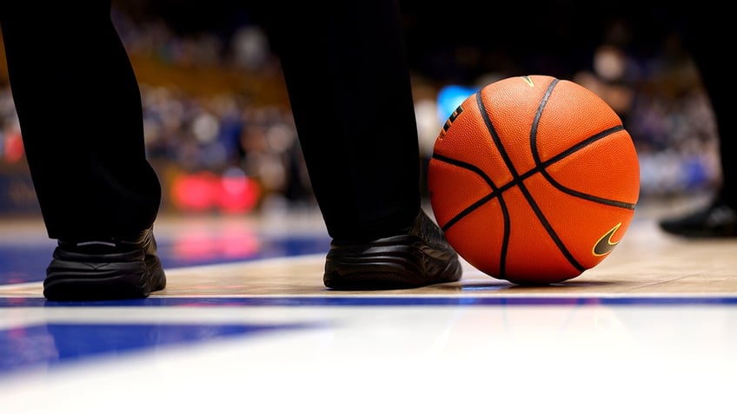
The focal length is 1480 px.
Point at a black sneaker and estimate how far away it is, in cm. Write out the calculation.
Location: (394, 260)
Edge pixels: (326, 269), (454, 252)
Size in the image = √((454 - 326)² + (269 - 252)²) = 129 px
Actual size ≈ 14.9 cm
Depth = focal length · actual size / size in the image = 1480 · 14.9 / 129 = 170.9 cm
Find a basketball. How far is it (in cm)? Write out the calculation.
Location: (533, 180)
Edge pixels: (428, 171), (639, 188)
Size in the image = √((639 - 428)² + (188 - 171)²) = 212 px
Actual size ≈ 24.5 cm
Depth = focal length · actual size / size in the image = 1480 · 24.5 / 212 = 171.0 cm
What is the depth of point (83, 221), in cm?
160.3
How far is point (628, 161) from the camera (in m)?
1.750
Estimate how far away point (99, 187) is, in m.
1.592
